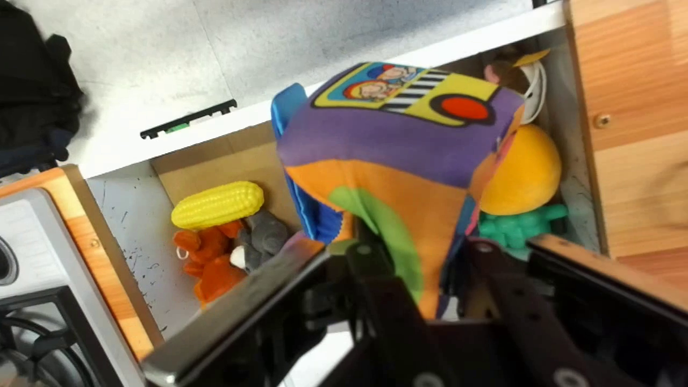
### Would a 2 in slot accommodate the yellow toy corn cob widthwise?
Yep

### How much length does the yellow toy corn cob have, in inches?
3.5

